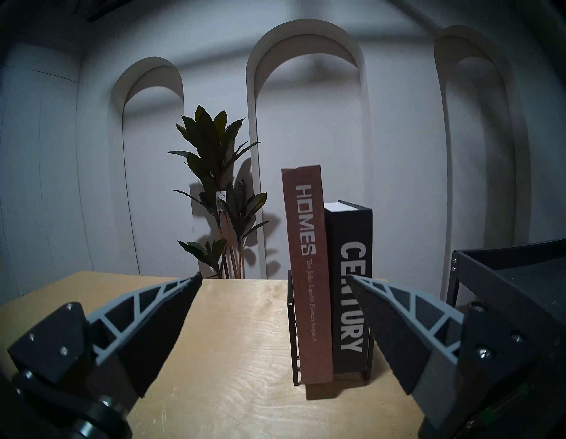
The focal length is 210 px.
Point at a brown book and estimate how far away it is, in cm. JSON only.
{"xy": [301, 182], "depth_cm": 21.8}
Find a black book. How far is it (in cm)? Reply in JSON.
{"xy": [346, 220], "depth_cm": 23.3}
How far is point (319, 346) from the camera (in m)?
0.245
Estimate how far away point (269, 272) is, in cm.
177.4
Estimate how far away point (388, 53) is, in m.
1.217
